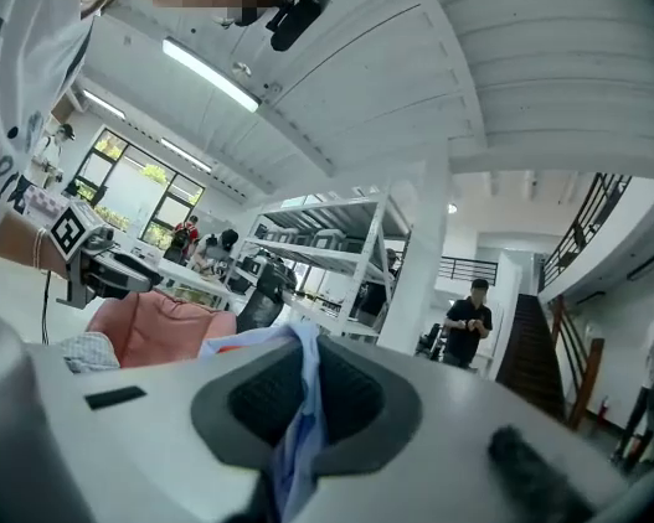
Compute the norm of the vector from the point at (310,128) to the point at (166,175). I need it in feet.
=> 13.5 ft
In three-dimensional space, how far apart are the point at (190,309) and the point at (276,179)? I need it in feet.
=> 11.2 ft
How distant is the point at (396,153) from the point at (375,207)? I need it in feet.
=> 3.8 ft
